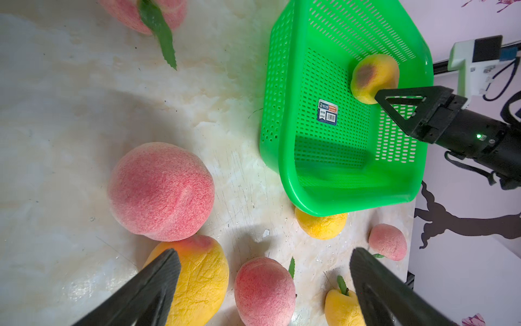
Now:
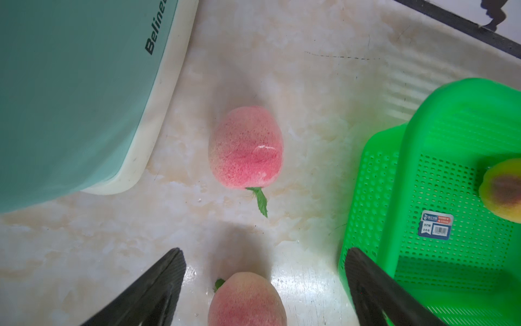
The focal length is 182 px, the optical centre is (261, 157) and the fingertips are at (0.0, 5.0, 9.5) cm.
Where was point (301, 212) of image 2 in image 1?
[217, 90]
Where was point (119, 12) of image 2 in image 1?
out of view
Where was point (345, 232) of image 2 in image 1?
[262, 117]
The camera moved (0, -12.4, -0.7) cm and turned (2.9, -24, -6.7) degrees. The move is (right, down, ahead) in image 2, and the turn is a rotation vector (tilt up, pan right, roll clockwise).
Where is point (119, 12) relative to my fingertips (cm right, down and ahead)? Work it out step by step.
Match in image 1: out of view, so can't triangulate
Depth by eye ≈ 9.7 cm
Right of the camera ≈ -7.7 cm
Down from the camera ≈ -7.3 cm
From the fingertips = (right, down, depth) - fingertips = (-7.7, -7.3, 9.7) - (0.0, 5.0, 9.5) = (-7.7, -12.3, 0.2) cm
Between the fingers? no
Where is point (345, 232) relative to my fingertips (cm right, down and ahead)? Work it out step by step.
Match in image 1: (262, 117)
Lens distortion: small
Corrected for the turn = (262, 117) rotated by (-2.9, 24, 6.7) degrees = (347, 128)
Shift in y = 128 - 232 = -104 px
Pixels from centre = 128 - 157 = -29 px
Depth = (focal length * move down - pixels from centre * move ahead) / shift = (182 * (-12.4) - (-29) * (-0.7)) / (-104) = (-2256.8 - 20.3) / (-104) = -2277.1 / (-104) = 21.9 cm
Right of the camera ≈ 10.1 cm
Down from the camera ≈ 8.5 cm
From the fingertips = (right, down, depth) - fingertips = (10.1, 8.5, 21.9) - (0.0, 5.0, 9.5) = (10.1, 3.5, 12.4) cm
Between the fingers? no
